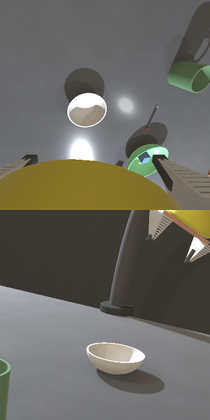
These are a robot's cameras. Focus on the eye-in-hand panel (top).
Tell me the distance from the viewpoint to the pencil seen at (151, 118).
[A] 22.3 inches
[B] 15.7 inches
[B]
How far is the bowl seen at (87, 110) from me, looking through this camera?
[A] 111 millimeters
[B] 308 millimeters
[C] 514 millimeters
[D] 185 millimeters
[B]
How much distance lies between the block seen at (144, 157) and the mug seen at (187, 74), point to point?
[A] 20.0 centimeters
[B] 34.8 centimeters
[B]
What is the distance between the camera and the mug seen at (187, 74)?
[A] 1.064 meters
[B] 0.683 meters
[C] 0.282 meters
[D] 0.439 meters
[C]
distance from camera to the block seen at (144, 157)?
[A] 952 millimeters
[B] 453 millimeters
[B]
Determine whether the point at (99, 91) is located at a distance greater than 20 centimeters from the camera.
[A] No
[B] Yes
[B]
